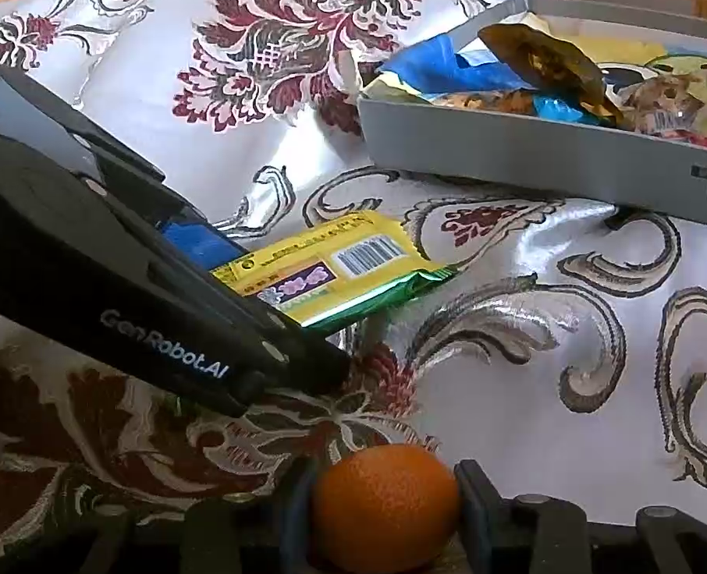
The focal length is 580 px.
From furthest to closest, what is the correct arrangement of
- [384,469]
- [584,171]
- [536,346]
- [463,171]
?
[463,171], [584,171], [536,346], [384,469]

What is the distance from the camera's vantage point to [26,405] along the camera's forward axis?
5.66 inches

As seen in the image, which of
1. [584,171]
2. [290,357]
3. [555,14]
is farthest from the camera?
[555,14]

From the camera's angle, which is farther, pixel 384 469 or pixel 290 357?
pixel 290 357

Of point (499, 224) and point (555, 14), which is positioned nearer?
point (499, 224)

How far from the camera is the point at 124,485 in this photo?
148 millimetres

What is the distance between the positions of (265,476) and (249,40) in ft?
0.91

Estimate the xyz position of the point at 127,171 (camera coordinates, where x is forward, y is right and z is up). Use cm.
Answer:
(19.0, -7.9, 4.1)

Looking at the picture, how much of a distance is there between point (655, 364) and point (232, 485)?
137 mm

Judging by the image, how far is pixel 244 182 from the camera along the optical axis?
0.901 ft

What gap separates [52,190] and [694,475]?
0.602 feet

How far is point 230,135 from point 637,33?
31.0 centimetres

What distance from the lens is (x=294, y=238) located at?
22.5cm

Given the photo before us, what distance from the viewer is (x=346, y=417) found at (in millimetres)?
179

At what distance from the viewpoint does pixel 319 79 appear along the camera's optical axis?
31.7 centimetres

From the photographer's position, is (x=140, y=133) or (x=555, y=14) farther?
(x=555, y=14)

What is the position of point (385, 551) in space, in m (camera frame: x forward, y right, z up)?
(0.109, 0.006, -0.053)

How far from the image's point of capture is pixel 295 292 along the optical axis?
200 millimetres

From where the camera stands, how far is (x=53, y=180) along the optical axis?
0.11 m

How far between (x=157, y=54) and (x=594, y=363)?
285 millimetres

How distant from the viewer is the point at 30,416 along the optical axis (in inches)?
5.56

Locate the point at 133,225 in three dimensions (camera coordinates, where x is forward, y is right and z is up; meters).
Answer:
(0.132, -0.052, 0.015)

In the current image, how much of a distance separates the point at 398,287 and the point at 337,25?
0.22 m
